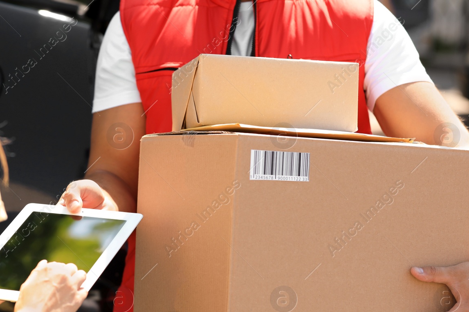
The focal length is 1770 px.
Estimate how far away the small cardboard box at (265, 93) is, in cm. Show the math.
Edges: (171, 92), (357, 93)
True span: about 34.2 cm
Apparent span = sqrt((357 - 171)^2 + (93 - 92)^2) = 186 px
Depth = focal length * true span / apparent span = 1770 * 34.2 / 186 = 325.5 cm
